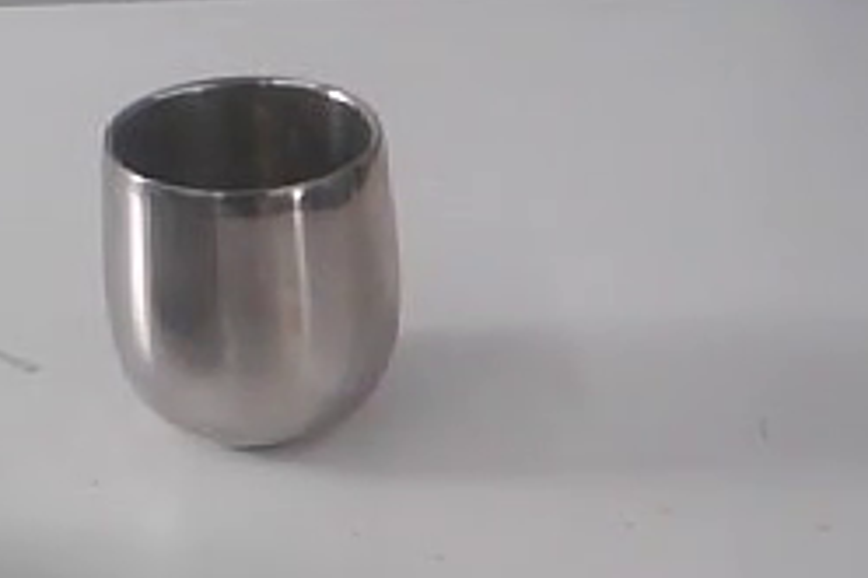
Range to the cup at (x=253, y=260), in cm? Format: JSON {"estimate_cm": 39.7}
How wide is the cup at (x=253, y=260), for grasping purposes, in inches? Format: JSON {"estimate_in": 2.8}
